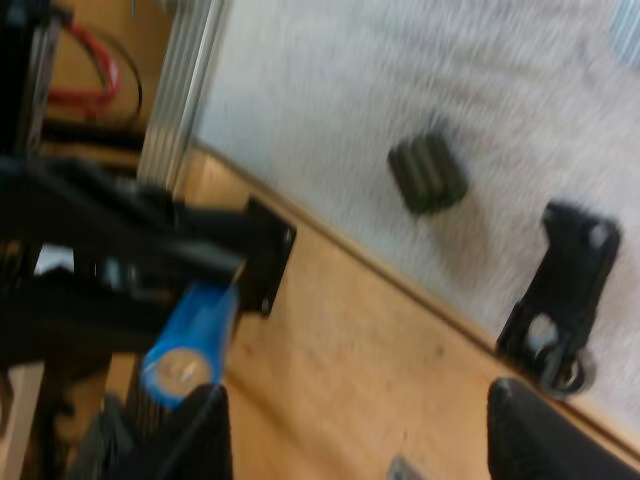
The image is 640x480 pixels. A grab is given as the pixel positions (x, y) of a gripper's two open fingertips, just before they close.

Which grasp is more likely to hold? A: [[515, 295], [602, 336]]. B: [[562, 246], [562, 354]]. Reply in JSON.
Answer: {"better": "A", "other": "too_narrow"}

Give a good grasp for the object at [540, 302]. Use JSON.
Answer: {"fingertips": [[516, 282], [614, 320]]}

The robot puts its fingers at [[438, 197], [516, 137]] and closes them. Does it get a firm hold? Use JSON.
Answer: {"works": false, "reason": "finger_hits_object"}

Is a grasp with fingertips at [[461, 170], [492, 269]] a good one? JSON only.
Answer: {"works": false, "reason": "finger_hits_object"}

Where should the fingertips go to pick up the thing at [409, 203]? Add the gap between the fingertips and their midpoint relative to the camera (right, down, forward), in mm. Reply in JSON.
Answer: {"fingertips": [[421, 226], [450, 123]], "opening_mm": 68, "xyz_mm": [70, -48, 394]}

